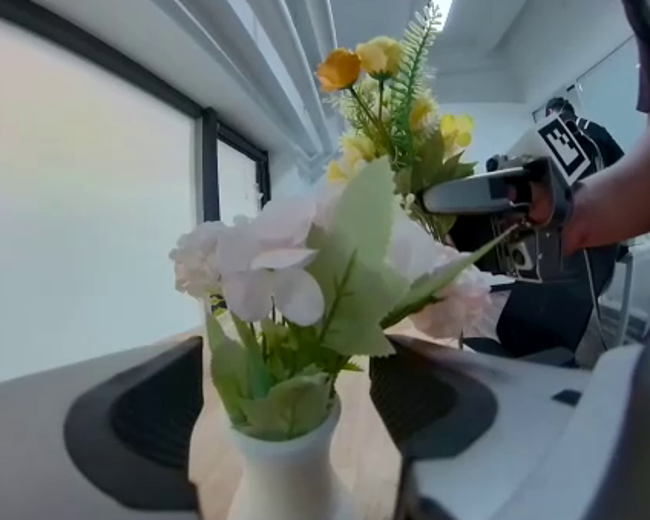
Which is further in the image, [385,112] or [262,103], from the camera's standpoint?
[262,103]

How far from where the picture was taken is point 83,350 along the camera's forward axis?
507mm

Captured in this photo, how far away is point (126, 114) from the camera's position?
0.590 metres

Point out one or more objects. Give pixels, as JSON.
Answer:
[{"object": "vase", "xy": [285, 505]}]

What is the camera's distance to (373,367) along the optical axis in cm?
8.7

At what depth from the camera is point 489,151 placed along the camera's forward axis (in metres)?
2.512

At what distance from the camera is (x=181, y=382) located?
2.59 inches

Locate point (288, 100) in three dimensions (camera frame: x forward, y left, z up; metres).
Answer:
(1.429, 0.233, 1.165)

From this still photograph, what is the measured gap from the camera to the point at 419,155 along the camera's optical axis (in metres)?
0.176

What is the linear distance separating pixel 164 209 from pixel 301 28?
1.149m

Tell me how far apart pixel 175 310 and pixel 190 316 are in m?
0.122

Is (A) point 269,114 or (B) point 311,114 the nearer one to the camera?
(A) point 269,114

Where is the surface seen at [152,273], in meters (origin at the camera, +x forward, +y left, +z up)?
(0.827, 0.727, -0.082)

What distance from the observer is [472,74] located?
2345 millimetres

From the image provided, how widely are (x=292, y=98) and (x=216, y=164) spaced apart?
31.05 inches

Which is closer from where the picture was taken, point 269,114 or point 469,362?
point 469,362

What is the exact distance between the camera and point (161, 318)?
0.877 metres

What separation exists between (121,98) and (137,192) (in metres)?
0.399
